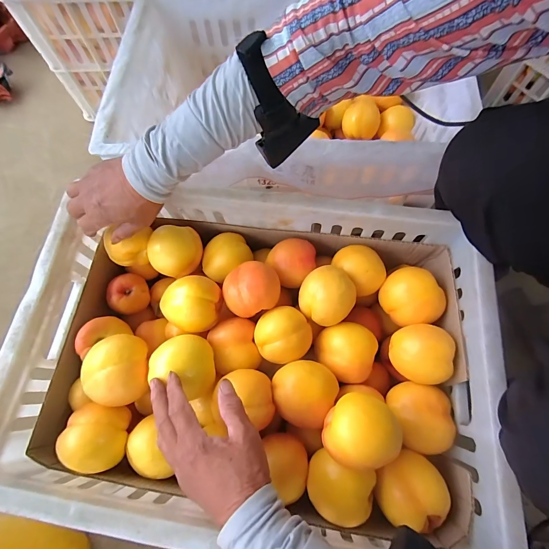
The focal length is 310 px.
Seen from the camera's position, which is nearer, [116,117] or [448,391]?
[448,391]

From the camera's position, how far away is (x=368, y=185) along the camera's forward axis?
0.449 m

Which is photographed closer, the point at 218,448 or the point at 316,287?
the point at 218,448

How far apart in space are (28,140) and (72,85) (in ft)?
0.646

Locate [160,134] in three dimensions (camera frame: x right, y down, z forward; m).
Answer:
(-0.108, -0.132, 0.289)

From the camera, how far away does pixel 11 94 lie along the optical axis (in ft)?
2.691

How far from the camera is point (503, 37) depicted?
7.63 inches

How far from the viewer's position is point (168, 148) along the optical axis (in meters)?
0.289

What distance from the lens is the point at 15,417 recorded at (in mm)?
322

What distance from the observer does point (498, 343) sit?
0.292m

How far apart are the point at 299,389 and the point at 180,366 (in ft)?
0.420

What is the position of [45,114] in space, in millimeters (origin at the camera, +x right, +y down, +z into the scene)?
(-595, -414, 793)

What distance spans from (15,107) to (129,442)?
932 millimetres

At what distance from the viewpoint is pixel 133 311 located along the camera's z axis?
0.448 m

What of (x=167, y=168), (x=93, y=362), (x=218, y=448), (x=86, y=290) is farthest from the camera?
(x=86, y=290)

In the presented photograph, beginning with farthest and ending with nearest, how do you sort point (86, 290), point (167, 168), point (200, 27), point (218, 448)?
point (200, 27), point (86, 290), point (167, 168), point (218, 448)

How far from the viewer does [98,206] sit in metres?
0.322

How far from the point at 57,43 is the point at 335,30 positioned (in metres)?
0.686

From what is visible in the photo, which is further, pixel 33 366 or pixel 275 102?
pixel 33 366

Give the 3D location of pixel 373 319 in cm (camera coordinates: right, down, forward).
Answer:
(13.9, 6.3, 42.9)

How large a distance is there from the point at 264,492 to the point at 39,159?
92.0cm

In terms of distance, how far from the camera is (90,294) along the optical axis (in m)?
0.414

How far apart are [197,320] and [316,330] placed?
0.150 meters
